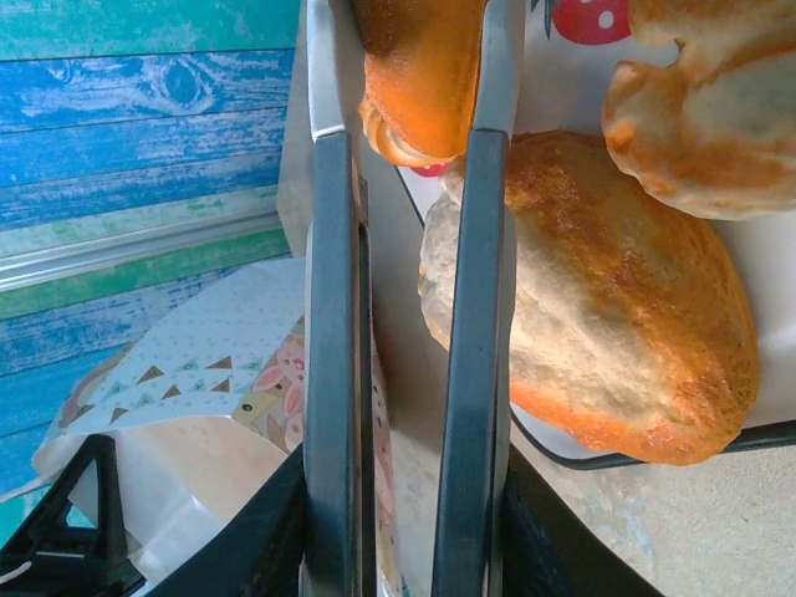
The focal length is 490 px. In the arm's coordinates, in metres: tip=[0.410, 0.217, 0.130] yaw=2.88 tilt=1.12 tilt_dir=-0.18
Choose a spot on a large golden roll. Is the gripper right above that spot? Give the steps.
Large golden roll: at (597, 299)
Spot straight below the gripper: (704, 341)
Gap right in the image ≈ -0.021 m
Gap up in the image ≈ 0.007 m
Image right, in the arm's axes = (cos(yaw), sin(yaw)) = (cos(2.88), sin(2.88)) = (-0.966, 0.259)
Image up, in the arm's axes = (-sin(yaw), cos(yaw)) = (-0.259, -0.966)
Move = gap right × image right + gap up × image up = -0.021 × (-0.966, 0.259) + 0.007 × (-0.259, -0.966) = (0.018, -0.012) m
Target = tip + move = (0.410, 0.217) + (0.018, -0.012) = (0.428, 0.205) m
Distance to move = √(0.018² + (-0.012)²) = 0.022 m
Lined up (within 0.02 m)? 0.022 ≥ 0.02, so no
